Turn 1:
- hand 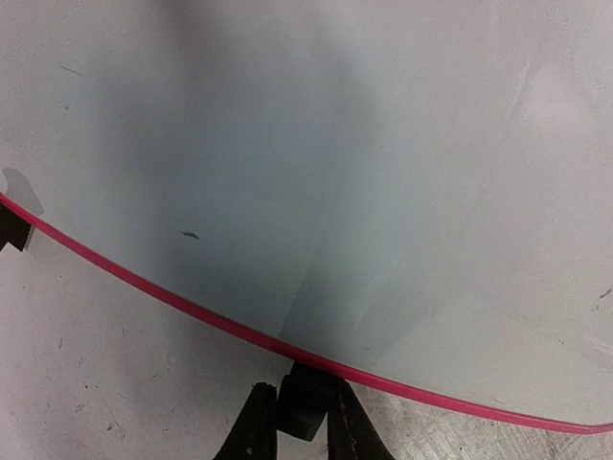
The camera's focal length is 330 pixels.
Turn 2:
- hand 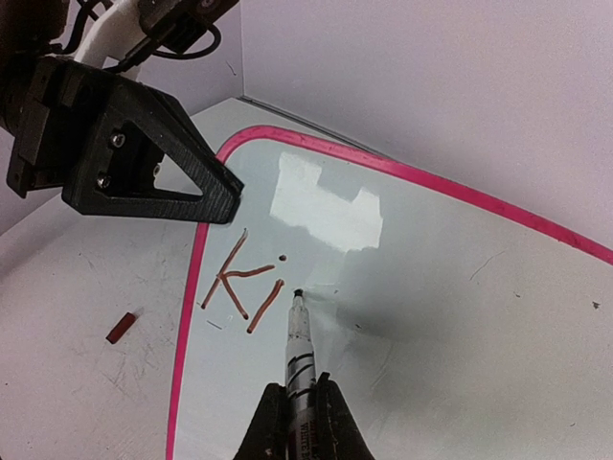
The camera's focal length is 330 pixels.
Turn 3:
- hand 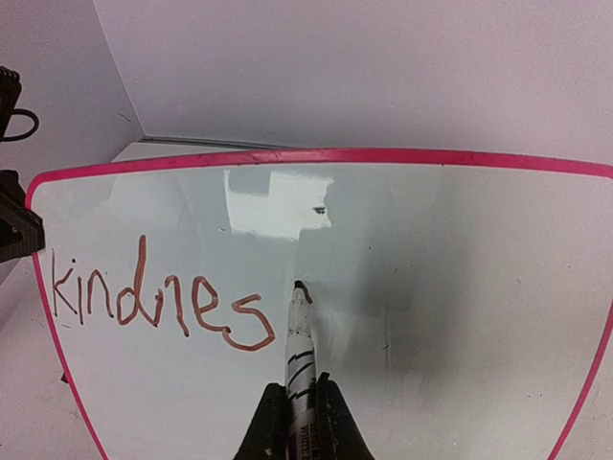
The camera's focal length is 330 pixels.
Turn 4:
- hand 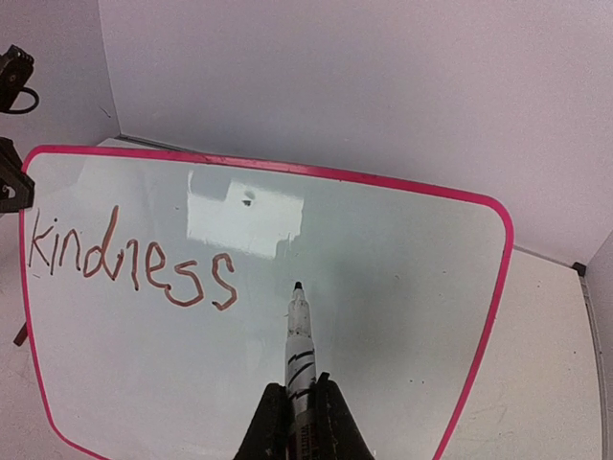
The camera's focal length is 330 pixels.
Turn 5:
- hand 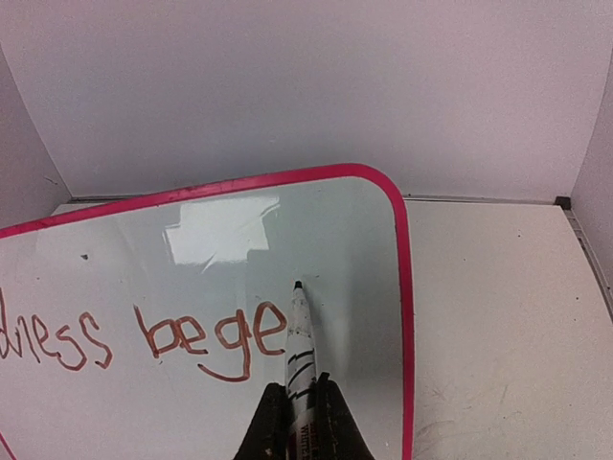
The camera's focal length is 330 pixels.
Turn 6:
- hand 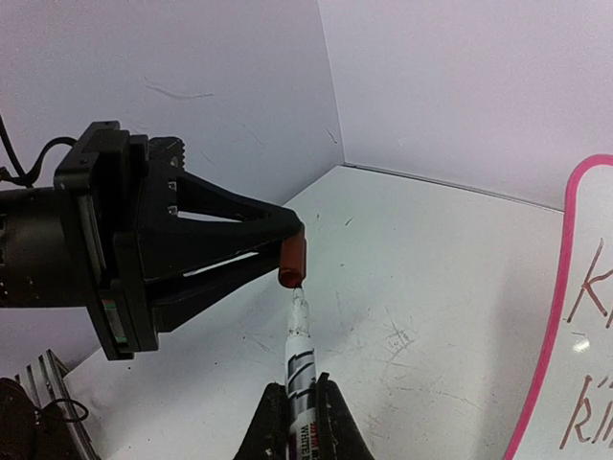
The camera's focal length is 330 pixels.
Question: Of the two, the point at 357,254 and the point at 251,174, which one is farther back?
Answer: The point at 251,174 is farther.

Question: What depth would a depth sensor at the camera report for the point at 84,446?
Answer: The depth is 275 millimeters.

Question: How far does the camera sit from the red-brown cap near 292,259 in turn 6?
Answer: The depth is 153 millimeters.

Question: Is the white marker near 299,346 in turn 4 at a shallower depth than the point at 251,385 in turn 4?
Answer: Yes

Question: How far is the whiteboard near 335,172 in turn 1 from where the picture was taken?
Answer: 117 millimeters, roughly.

